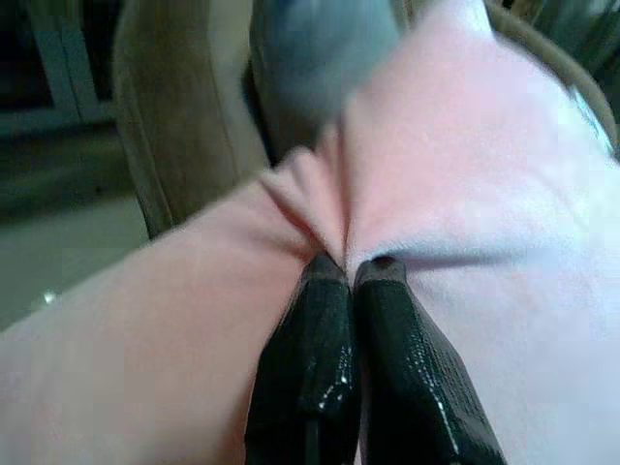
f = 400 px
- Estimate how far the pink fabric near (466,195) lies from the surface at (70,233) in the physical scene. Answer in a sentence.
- Taking depth into account, the surface at (70,233) and the pink fabric near (466,195) are 106.4cm apart.
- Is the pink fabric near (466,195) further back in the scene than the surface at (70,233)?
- No.
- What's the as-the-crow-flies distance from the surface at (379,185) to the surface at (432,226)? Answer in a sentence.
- The distance from the surface at (379,185) to the surface at (432,226) is 1.9cm.
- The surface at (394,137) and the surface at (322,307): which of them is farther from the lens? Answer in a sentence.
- When the surface at (394,137) and the surface at (322,307) are compared by camera distance, the farther is the surface at (394,137).
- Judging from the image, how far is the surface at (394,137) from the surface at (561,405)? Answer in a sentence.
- The distance of the surface at (394,137) from the surface at (561,405) is about 8.6cm.
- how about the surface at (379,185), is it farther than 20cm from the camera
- No.
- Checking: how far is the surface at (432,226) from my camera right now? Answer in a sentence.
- The surface at (432,226) appears at a camera distance of 10.2cm.
